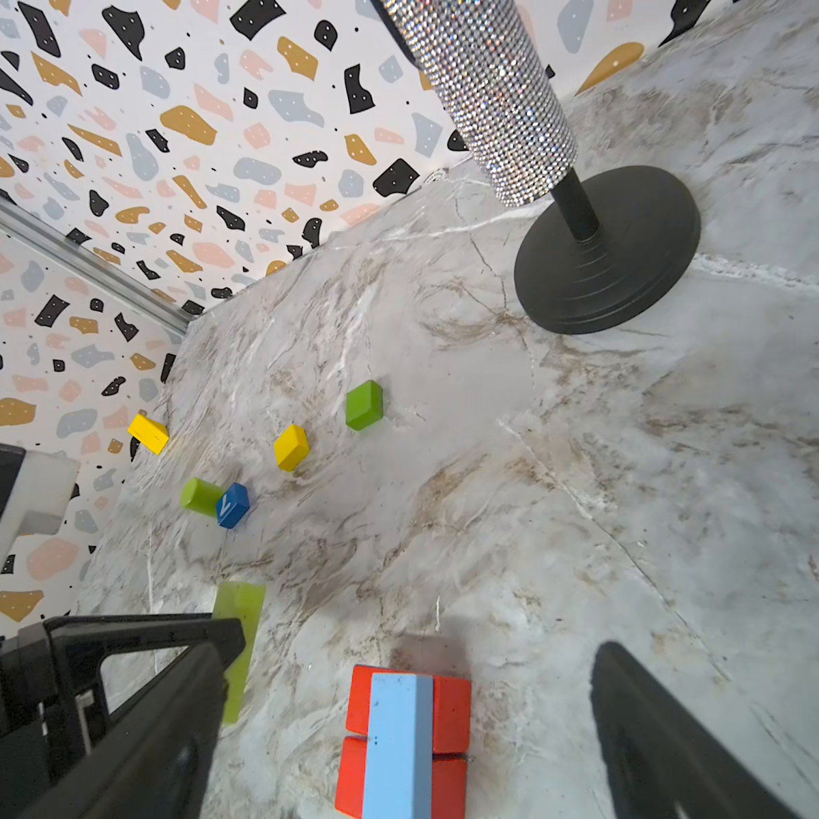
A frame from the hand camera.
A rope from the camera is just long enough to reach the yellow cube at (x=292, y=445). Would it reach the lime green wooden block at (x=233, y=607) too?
yes
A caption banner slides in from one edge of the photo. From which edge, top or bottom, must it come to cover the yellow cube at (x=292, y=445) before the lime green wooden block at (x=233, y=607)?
top
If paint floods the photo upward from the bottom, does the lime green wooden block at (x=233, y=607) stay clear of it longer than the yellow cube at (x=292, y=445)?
no
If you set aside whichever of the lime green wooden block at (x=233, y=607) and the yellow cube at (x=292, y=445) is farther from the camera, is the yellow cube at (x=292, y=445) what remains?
no
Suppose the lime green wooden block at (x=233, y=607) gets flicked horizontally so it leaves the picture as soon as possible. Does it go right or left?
left
